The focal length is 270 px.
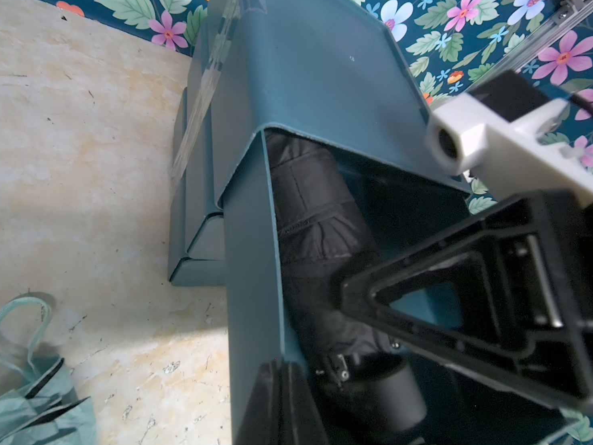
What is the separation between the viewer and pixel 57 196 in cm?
25.3

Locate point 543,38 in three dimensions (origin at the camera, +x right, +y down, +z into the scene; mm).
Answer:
(546, -383, 627)

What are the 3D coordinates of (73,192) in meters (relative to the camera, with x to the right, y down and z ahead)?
(-0.227, -0.029, 0.263)

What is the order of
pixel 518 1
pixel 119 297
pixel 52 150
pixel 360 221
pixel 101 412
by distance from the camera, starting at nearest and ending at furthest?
pixel 360 221
pixel 101 412
pixel 119 297
pixel 52 150
pixel 518 1

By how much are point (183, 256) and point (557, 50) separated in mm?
871

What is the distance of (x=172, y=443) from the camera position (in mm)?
224

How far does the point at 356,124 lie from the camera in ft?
0.533

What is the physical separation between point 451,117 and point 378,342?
0.348 feet

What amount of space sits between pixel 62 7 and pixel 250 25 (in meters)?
0.415

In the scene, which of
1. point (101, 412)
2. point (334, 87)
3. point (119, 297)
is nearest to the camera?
point (334, 87)

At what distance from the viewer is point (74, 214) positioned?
255mm

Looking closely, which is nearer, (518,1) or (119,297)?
(119,297)

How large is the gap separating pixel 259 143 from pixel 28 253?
0.805 feet

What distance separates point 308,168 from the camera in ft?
0.442

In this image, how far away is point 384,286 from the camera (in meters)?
0.105

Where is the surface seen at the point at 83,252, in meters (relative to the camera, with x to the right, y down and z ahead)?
(-0.202, 0.026, 0.246)

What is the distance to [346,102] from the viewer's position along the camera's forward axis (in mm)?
169

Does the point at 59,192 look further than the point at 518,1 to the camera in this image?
No

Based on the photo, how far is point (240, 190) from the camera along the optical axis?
134 millimetres

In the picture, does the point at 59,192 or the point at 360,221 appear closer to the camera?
the point at 360,221

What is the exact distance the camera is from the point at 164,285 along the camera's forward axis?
0.273m

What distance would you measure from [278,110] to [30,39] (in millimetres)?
395

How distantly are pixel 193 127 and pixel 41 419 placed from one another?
0.220 m
